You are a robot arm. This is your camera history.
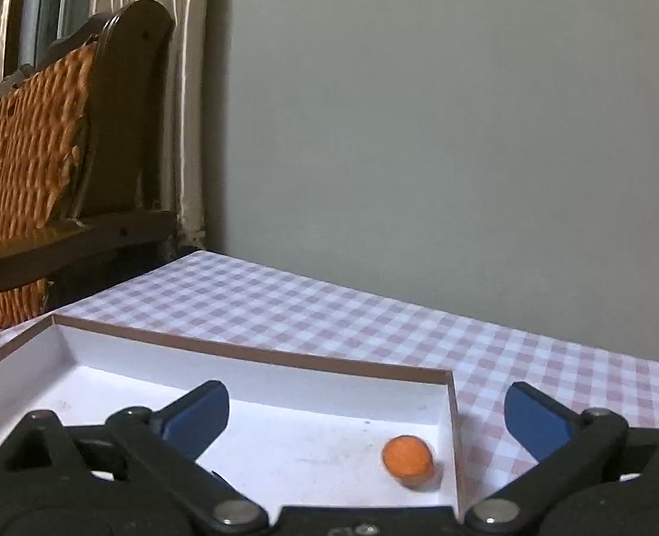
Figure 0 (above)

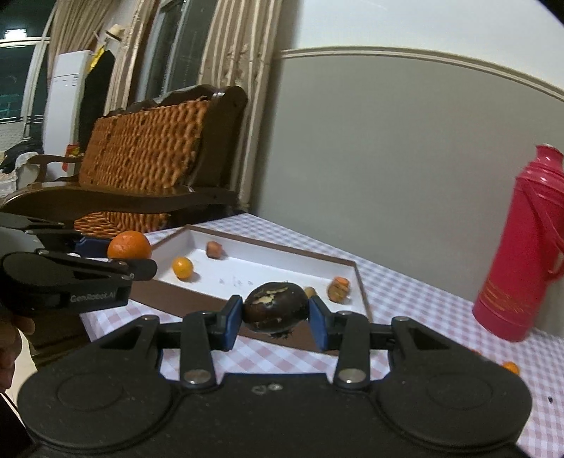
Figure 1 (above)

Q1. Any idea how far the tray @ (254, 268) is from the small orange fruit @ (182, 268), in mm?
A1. 134 millimetres

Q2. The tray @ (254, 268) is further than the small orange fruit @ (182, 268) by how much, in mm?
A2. 88 millimetres

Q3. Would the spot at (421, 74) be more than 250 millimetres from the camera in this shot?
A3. Yes

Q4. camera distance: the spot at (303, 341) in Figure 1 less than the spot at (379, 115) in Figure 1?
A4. Yes

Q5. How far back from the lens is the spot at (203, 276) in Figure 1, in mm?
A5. 408 millimetres

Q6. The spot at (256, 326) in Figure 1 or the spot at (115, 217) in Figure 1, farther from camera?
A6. The spot at (115, 217) in Figure 1

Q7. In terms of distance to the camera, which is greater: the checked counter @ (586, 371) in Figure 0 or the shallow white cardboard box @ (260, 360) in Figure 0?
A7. The checked counter

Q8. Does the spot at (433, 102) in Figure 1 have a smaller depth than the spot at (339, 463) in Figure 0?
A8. No

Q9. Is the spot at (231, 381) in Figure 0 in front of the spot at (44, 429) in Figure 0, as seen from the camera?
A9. No

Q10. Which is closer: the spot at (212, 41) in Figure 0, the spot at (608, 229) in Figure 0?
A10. The spot at (608, 229) in Figure 0

